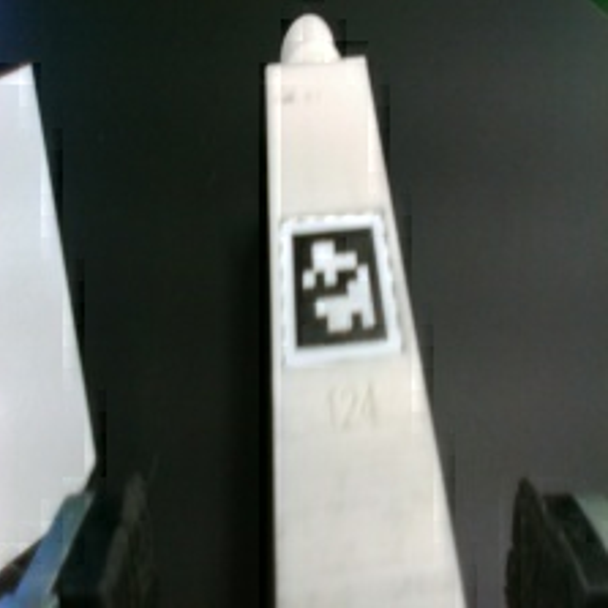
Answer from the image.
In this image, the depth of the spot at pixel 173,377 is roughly 4.9 in.
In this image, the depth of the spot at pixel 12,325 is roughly 5.2 in.
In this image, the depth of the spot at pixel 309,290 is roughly 3.8 in.
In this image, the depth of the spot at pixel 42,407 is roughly 4.8 in.
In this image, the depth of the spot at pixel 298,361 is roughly 3.5 in.
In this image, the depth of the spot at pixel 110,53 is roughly 7.6 in.
